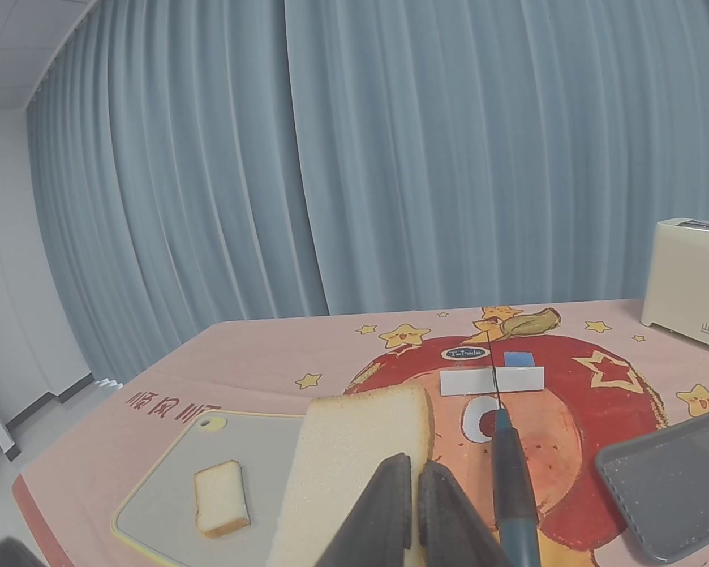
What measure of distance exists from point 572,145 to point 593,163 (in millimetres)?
92

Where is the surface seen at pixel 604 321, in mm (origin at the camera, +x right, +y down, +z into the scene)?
(385, 52, 350)

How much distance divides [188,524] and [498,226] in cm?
102.0

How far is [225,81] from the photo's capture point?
1.049 metres

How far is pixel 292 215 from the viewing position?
1114 millimetres

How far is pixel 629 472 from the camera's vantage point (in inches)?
5.19

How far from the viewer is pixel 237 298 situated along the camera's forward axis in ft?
4.454

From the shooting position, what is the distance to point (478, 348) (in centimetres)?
37.7

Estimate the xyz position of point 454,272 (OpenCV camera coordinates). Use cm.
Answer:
(34.7, -4.2, 99.7)

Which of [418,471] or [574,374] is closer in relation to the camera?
[418,471]

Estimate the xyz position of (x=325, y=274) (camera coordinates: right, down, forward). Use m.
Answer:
(-0.110, -0.033, 1.124)

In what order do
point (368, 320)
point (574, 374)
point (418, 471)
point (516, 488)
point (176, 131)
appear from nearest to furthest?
point (418, 471), point (516, 488), point (574, 374), point (368, 320), point (176, 131)

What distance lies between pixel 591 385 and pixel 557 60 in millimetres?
1017

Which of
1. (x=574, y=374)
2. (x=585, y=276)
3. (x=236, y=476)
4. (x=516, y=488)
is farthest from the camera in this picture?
(x=585, y=276)

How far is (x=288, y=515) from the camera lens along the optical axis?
8.4 centimetres

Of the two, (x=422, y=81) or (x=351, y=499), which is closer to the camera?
(x=351, y=499)

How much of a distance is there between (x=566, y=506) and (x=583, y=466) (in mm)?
42

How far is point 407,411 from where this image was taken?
9.8cm

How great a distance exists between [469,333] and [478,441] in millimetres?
222

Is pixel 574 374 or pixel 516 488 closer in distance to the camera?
pixel 516 488

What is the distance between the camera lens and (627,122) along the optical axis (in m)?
0.657

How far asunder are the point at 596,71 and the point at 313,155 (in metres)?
0.993

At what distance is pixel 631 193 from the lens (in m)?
0.727
